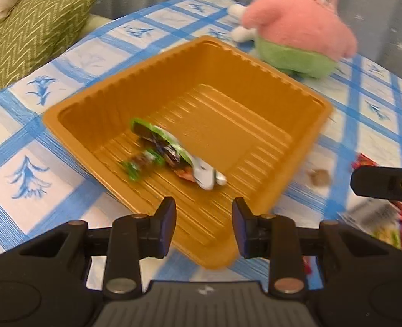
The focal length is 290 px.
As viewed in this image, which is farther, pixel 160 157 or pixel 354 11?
pixel 354 11

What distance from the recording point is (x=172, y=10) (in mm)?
587

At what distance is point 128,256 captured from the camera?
0.08 metres

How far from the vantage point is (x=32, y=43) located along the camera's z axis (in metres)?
0.70

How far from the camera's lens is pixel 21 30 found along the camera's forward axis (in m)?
0.70

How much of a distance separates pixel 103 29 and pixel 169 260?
43.8 centimetres

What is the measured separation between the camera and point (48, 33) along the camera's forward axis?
712 millimetres

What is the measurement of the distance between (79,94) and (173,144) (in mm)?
111

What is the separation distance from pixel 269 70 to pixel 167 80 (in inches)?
5.34

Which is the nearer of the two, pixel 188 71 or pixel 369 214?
pixel 369 214

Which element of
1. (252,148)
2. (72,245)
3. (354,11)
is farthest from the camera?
(354,11)

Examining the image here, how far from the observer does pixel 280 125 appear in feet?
1.25

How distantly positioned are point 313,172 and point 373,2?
0.53 m

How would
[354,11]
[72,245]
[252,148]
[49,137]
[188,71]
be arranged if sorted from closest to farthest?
[72,245], [49,137], [252,148], [188,71], [354,11]

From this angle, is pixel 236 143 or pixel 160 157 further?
pixel 236 143

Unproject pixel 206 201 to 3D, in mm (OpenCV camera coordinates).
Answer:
(5, 39, 289)

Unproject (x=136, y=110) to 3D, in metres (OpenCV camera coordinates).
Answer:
(-0.078, -0.063, 0.332)

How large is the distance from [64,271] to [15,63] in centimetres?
88.4

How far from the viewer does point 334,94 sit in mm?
472

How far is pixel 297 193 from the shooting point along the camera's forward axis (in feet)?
1.04

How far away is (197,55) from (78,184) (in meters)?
0.24

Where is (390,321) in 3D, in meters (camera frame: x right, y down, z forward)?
(0.039, 0.035, 0.044)

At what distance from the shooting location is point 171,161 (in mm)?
293
